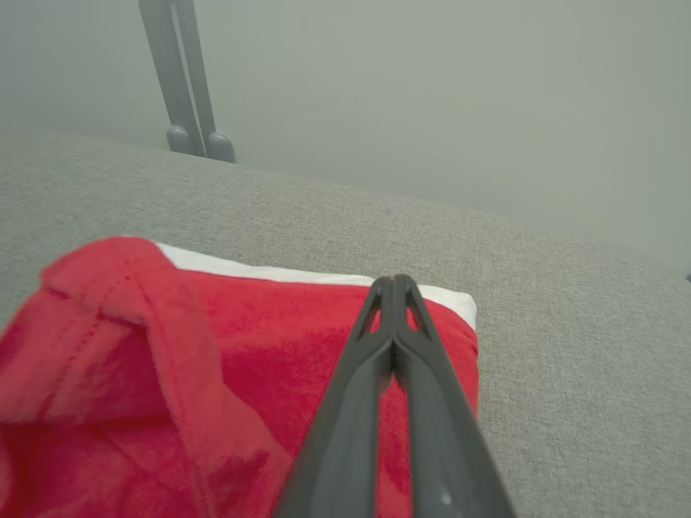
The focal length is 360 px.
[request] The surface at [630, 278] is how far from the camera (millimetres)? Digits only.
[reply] 273
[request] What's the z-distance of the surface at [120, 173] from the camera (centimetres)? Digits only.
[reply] 30.8
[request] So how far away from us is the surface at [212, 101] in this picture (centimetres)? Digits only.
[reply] 59.7
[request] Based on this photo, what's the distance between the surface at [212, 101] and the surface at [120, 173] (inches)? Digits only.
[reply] 13.6
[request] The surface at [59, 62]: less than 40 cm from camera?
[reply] No.
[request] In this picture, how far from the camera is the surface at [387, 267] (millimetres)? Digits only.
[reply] 247
